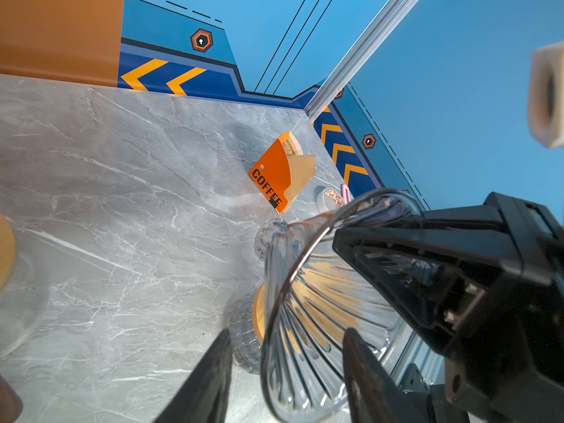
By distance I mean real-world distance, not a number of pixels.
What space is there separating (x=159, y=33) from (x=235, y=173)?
265 millimetres

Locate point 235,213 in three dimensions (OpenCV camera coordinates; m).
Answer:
(-0.092, 0.003, 0.471)

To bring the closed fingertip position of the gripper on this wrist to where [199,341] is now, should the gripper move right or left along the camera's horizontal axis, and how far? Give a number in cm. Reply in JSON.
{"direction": "left", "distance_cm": 11.9}

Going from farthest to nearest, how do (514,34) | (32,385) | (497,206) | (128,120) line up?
(514,34)
(128,120)
(32,385)
(497,206)

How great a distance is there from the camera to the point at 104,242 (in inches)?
13.02

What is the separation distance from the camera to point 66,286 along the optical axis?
291mm

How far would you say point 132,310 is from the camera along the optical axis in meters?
0.32

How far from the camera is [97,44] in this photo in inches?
15.51

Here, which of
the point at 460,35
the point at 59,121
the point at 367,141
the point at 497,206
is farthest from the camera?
the point at 367,141

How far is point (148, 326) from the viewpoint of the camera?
0.32 m

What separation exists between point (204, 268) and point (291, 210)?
243 mm

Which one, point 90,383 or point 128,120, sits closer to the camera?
point 90,383

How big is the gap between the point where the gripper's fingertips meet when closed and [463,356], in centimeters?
8.6

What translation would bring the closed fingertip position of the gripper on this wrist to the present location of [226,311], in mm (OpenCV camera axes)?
(-89, 98, 286)

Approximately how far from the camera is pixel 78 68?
41.0 centimetres

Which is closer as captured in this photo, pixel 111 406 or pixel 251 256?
pixel 111 406

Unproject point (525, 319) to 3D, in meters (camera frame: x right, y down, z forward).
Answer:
(0.099, 0.041, 0.094)

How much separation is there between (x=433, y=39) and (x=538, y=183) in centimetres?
40.5

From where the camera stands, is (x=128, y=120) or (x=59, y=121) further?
(x=128, y=120)

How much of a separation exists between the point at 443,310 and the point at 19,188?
0.46m

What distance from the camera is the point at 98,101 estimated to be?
41.3cm

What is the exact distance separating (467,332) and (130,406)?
0.34 m

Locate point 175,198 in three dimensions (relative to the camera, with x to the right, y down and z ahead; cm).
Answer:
(-18.3, -2.0, 41.5)

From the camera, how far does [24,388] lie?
0.797ft

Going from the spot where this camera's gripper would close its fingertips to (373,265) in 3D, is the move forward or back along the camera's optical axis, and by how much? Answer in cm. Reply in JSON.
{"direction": "forward", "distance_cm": 4.3}

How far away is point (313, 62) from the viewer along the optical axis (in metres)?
0.68

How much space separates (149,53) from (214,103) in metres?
0.16
